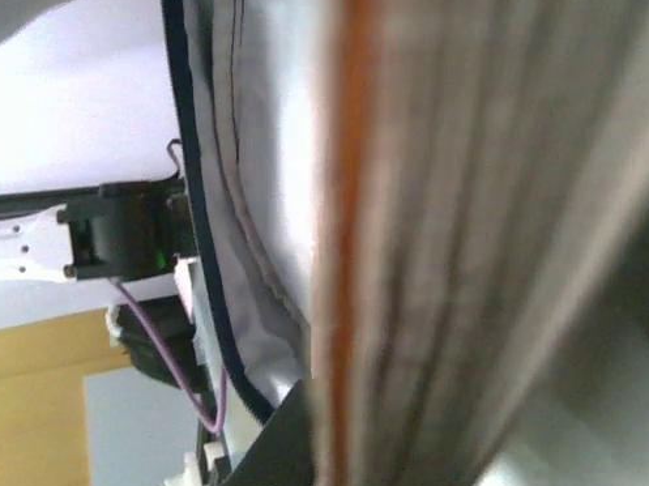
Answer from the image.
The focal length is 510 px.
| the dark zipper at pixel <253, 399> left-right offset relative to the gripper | left by 3.9 centimetres |
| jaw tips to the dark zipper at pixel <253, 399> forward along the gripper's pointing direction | 8.8 centimetres |
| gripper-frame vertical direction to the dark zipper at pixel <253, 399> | down |
